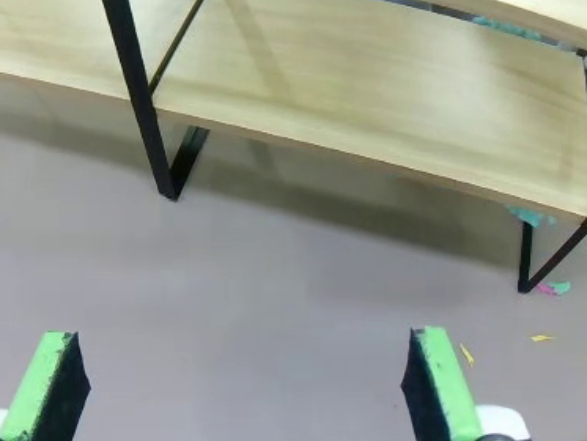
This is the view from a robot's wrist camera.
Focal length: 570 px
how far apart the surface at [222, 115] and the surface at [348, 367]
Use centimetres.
26.7
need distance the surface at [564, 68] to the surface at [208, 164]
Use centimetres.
40.1
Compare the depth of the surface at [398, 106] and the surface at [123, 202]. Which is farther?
surface at [123, 202]
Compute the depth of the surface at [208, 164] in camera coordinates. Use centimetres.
63.7
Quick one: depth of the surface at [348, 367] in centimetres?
54.1
